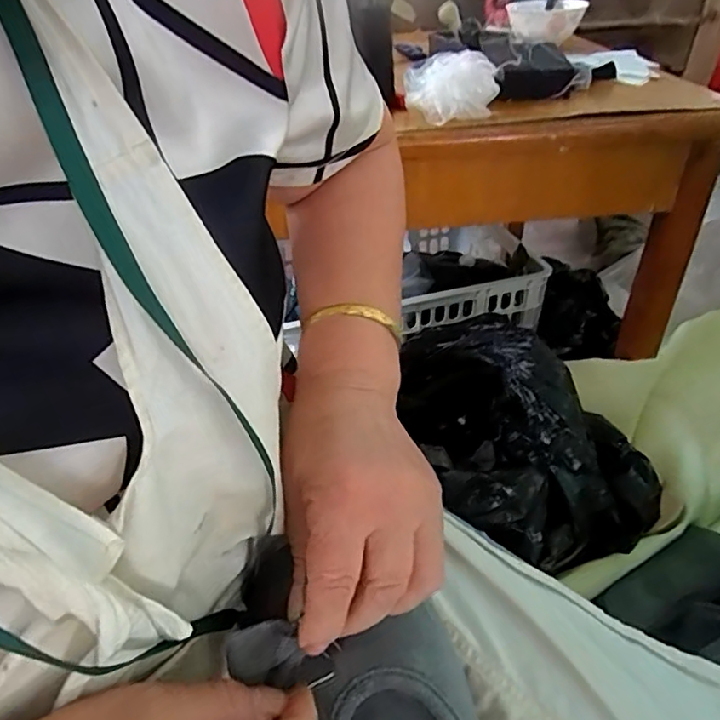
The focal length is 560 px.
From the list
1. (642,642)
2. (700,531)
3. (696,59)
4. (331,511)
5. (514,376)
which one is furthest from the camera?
(696,59)

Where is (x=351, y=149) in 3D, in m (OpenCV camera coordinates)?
(-0.005, -0.131, 0.346)

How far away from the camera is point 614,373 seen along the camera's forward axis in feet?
3.186

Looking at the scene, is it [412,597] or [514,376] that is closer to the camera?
[412,597]

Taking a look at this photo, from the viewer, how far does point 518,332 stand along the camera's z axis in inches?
27.56

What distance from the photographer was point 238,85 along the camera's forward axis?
0.214 metres

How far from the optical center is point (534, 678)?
0.282 metres

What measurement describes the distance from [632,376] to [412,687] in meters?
0.836

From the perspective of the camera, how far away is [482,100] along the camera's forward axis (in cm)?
59.9

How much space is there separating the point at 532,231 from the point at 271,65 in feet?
5.173

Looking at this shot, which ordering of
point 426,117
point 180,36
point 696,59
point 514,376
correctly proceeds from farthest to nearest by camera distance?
1. point 696,59
2. point 514,376
3. point 426,117
4. point 180,36

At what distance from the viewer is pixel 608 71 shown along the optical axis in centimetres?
72.4

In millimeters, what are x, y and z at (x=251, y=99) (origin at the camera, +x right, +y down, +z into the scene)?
(-42, -102, 218)

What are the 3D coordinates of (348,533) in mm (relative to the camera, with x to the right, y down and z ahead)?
(-5, 74, 239)

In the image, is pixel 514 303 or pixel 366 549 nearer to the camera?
pixel 366 549

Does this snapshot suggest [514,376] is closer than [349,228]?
No

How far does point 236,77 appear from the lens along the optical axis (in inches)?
8.33

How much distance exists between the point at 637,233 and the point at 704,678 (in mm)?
1228

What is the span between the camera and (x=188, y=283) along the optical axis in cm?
18.4

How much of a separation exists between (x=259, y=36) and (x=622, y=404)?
909 millimetres

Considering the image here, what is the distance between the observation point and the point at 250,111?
21.9cm

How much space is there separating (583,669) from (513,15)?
37.61 inches

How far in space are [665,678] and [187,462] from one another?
258 mm
